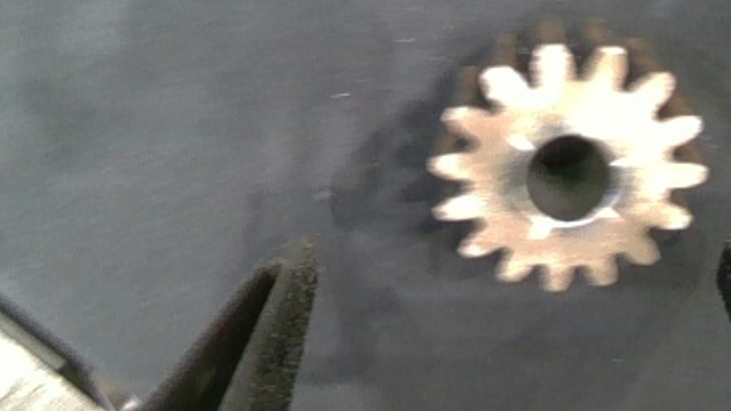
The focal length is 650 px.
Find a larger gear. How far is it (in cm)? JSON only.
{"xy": [554, 186], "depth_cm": 10.9}
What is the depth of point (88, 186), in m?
0.13
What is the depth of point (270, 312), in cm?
10.0
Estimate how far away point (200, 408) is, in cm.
8.7
